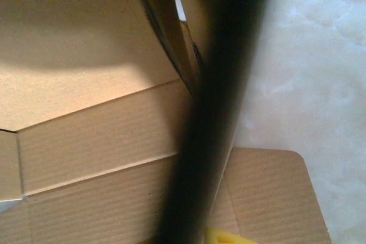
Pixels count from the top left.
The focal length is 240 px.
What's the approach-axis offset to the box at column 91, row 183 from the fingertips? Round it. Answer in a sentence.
The approach depth from the fingertips to the box at column 91, row 183 is about 0.07 m.
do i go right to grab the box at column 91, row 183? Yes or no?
No
